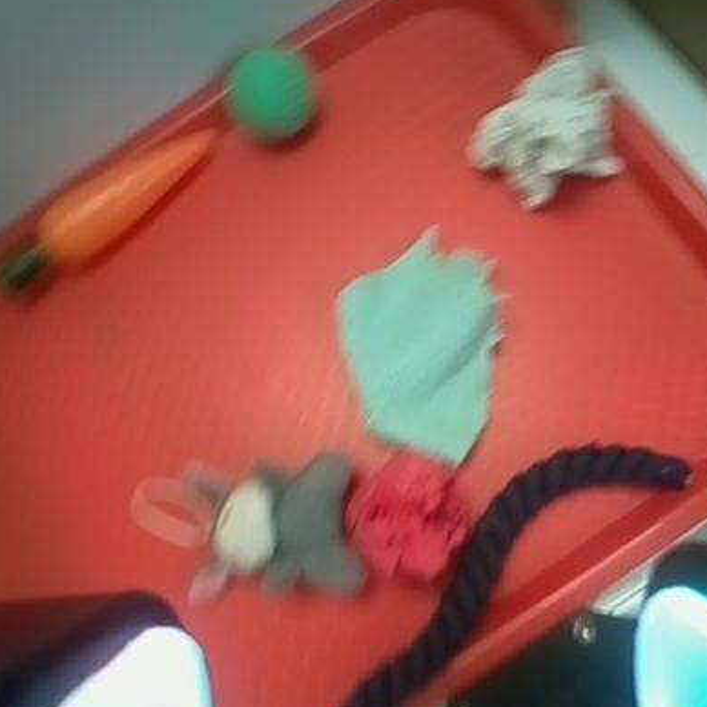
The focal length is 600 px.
1. Going sideways from the left border of the picture to the green ball, would the path cross the orange toy carrot's horizontal position?
Yes.
2. The arm must reach the orange toy carrot, starting from the green ball; which direction across the image is that, right or left?
Left.
3. Which of the orange toy carrot or the green ball sits with a smaller gap to the image's lower border?
The orange toy carrot.
